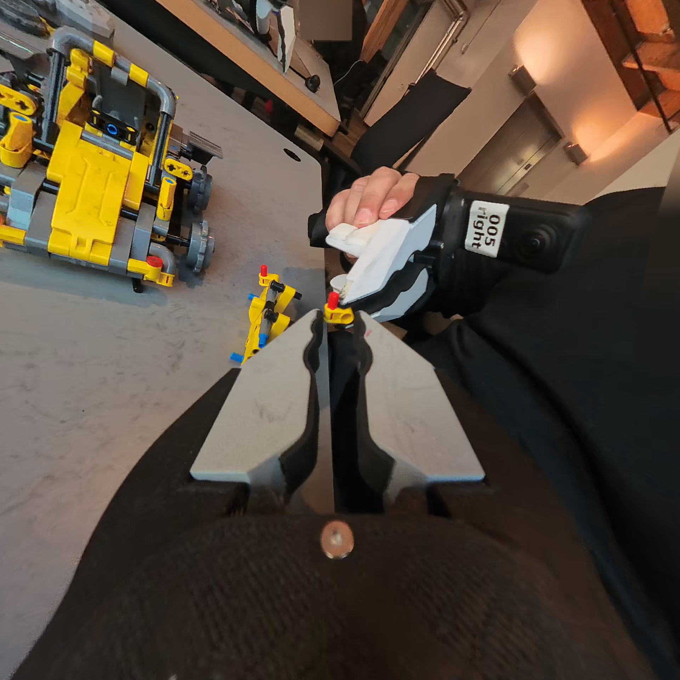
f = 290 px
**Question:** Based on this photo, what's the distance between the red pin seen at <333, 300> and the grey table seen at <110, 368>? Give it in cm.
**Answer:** 12.1 cm

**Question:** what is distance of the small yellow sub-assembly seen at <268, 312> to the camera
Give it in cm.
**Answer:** 18.4 cm

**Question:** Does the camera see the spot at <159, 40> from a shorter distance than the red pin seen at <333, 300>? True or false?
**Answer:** False

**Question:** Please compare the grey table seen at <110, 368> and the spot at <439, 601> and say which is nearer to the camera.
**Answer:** The spot at <439, 601>

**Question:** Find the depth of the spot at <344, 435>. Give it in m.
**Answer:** 0.245 m

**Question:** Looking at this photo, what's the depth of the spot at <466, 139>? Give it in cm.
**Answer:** 497.9 cm

